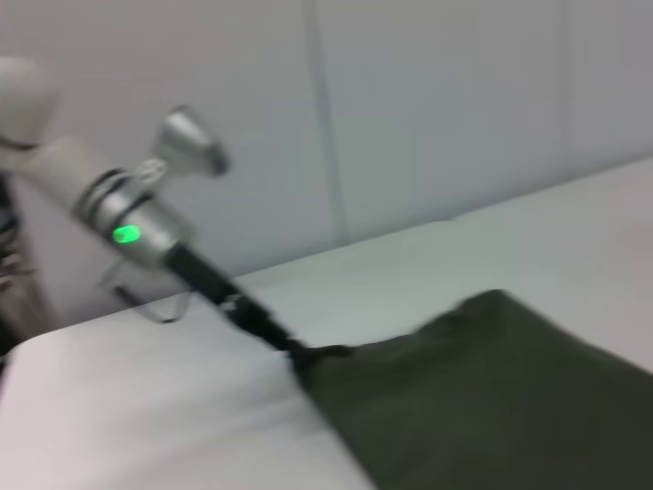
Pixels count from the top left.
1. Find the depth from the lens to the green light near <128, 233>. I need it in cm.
Roughly 49.1cm
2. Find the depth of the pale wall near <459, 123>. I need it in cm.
Roughly 89.2cm
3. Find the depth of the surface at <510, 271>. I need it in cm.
Roughly 69.4cm
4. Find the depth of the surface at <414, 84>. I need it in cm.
Roughly 85.4cm
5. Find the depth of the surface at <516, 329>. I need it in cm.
Roughly 56.4cm
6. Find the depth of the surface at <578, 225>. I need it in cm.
Roughly 79.0cm
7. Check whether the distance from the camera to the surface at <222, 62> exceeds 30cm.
Yes
